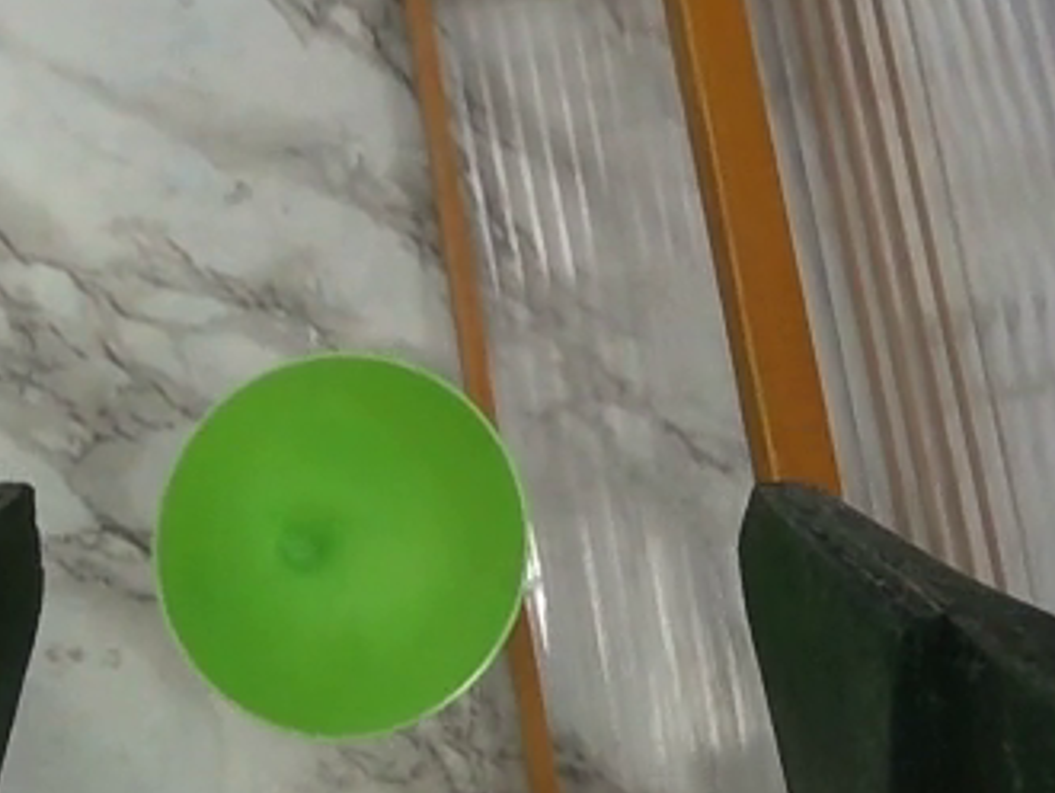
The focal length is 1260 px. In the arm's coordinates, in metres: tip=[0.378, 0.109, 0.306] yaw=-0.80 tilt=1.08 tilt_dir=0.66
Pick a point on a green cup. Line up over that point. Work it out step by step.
Green cup: pixel (340, 541)
Where the gripper would land: (240, 563)
Gap right in the picture ≈ 0.023 m
Gap up in the picture ≈ 0.004 m
Picture right, in the arm's axes = (cos(yaw), sin(yaw)) = (cos(-0.80), sin(-0.80)) = (0.697, -0.717)
Picture up, in the arm's axes = (-sin(yaw), cos(yaw)) = (0.717, 0.697)
Move = gap right * picture right + gap up * picture up = 0.023 * (0.697, -0.717) + 0.004 * (0.717, 0.697) = (0.019, -0.014) m
New position = tip + move = (0.378, 0.109) + (0.019, -0.014) = (0.397, 0.095) m
Length of the move = sqrt(0.019^2 + (-0.014)^2) = 0.024 m
Lined up before the move (within 0.02 m)? 0.024 >= 0.02, so no
